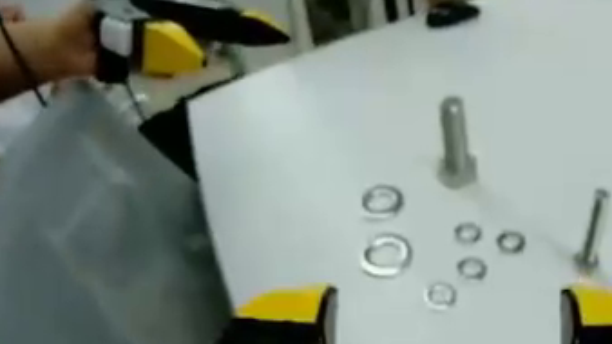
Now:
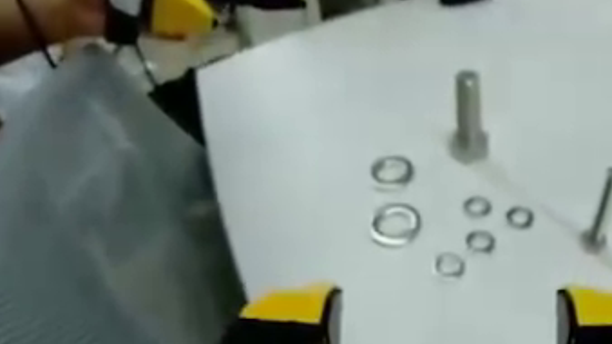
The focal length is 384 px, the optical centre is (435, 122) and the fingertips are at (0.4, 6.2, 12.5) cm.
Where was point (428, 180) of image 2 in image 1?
[417, 208]
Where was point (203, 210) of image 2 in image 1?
[197, 244]
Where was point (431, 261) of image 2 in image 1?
[423, 290]
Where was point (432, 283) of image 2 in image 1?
[424, 312]
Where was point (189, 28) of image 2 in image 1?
[178, 67]
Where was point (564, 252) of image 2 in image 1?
[556, 275]
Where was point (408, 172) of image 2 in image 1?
[397, 201]
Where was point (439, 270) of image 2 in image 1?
[430, 299]
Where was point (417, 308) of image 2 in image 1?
[410, 338]
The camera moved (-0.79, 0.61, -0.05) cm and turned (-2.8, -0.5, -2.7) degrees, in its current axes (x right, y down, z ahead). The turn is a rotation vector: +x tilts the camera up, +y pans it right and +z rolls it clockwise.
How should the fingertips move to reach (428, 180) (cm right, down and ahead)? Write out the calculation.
In image 1: (417, 208)
Lens distortion: too large to triangulate
Depth by eye ≈ 28.1 cm
Right of the camera = (x - centre x) · depth / focal length = (428 - 435) · 28.1 / 384 = -0.5 cm
Down from the camera = (y - centre y) · depth / focal length = (180 - 122) · 28.1 / 384 = 4.2 cm
Offset = (right, down, depth) - fingertips = (-0.5, 4.2, 28.1) - (0.4, 6.2, 12.5) = (-0.9, -2.0, 15.6) cm
Between the fingers? no
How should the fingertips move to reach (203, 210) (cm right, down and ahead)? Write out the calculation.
In image 1: (197, 244)
Lens distortion: too large to triangulate
Depth by eye ≈ 28.4 cm
Right of the camera ≈ -20.2 cm
Down from the camera ≈ 7.7 cm
Offset = (right, down, depth) - fingertips = (-20.2, 7.7, 28.4) - (0.4, 6.2, 12.5) = (-20.6, 1.5, 15.9) cm
Between the fingers? no
